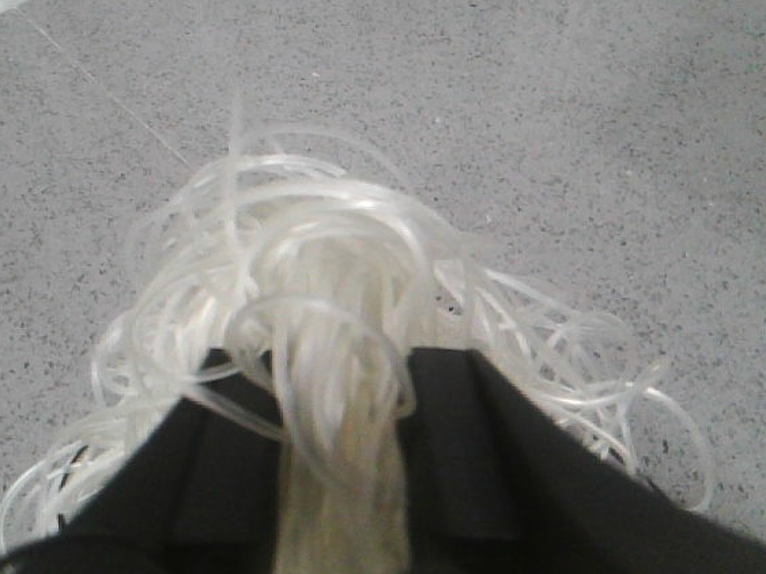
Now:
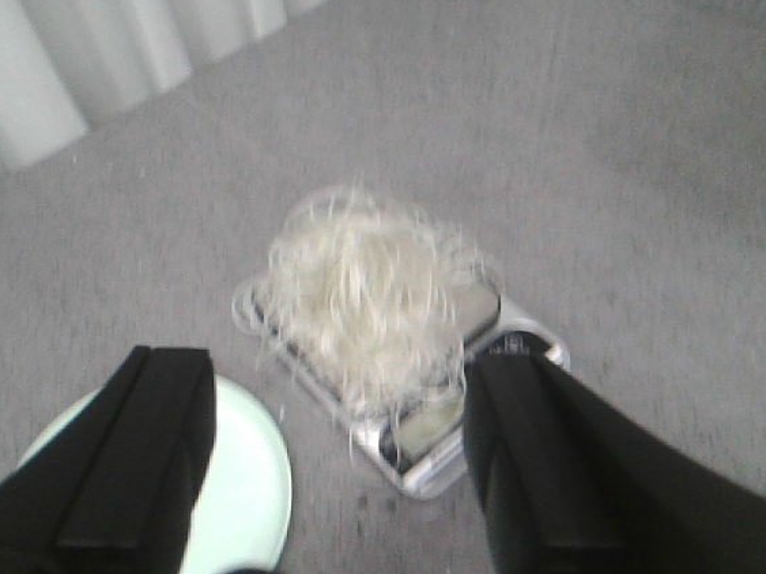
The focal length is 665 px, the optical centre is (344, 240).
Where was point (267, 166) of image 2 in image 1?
[156, 151]
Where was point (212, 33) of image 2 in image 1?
out of view
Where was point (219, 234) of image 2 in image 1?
[40, 287]
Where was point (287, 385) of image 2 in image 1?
out of view
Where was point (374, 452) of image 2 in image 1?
out of view
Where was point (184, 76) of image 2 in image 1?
out of view
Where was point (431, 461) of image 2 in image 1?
out of view
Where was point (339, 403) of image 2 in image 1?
out of view
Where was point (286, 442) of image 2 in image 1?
out of view
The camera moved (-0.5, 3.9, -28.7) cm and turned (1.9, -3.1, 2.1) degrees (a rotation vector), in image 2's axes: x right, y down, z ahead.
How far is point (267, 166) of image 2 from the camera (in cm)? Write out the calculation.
Match in image 1: (156, 151)
Lens distortion: small
Without the rotation = (156, 151) rotated by (-1.9, 3.1, -2.1) degrees = (192, 181)
Shift in x = 192 - 267 = -75 px
Pixels from centre = 192 - 344 = -152 px
Depth = (focal length × move right - pixels from centre × move ahead) / shift = (665 × (-0.5) - (-152) × (-28.7)) / (-75) = (-332.5 - 4362.4) / (-75) = -4694.9 / (-75) = 62.6 cm
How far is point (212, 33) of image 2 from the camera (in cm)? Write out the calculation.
Match in image 1: out of view, so can't triangulate
Estimated depth ≈ 74.3 cm
